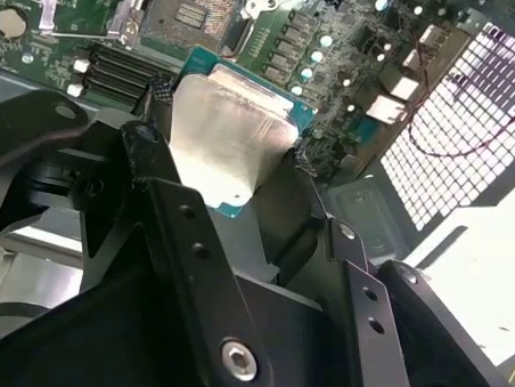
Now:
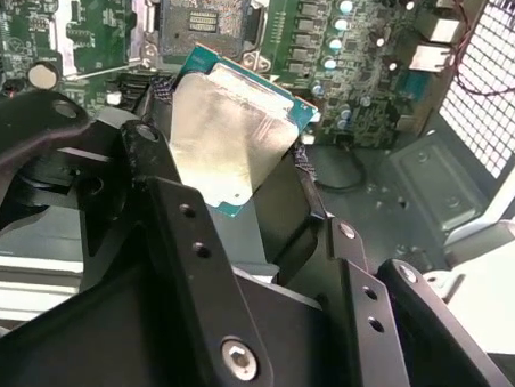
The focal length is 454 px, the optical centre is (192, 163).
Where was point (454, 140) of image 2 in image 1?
[388, 189]
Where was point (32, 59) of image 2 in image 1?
[4, 2]
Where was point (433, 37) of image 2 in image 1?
[393, 91]
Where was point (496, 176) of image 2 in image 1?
[419, 228]
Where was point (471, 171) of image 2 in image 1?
[398, 220]
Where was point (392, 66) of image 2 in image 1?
[350, 108]
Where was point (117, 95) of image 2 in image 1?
[85, 63]
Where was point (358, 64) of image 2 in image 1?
[320, 97]
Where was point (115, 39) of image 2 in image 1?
[99, 6]
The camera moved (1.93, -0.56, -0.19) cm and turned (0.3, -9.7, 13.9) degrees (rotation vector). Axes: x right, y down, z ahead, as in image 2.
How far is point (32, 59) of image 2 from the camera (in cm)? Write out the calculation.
Match in image 1: (4, 2)
Lens distortion: small
Without the rotation = (4, 2) rotated by (-0.3, 9.7, -13.9) degrees = (58, 52)
Parallax in x = 58 - 32 = 26 px
Pixels from centre = 58 - 192 = -134 px
Depth = (focal length · move right - pixels from centre · move ahead) / parallax = (454 · 1.93 - (-134) · (-0.19)) / 26 = (876.22 - 25.46) / 26 = 850.76 / 26 = 32.7 cm
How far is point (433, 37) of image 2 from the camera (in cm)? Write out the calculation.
Match in image 1: (393, 91)
Lens distortion: small
Without the rotation = (393, 91) rotated by (-0.3, 9.7, -13.9) degrees = (466, 27)
Parallax in x = 466 - 433 = 33 px
Pixels from centre = 466 - 192 = 274 px
Depth = (focal length · move right - pixels from centre · move ahead) / parallax = (454 · 1.93 - 274 · (-0.19)) / 33 = (876.22 - (-52.06)) / 33 = 928.28 / 33 = 28.1 cm
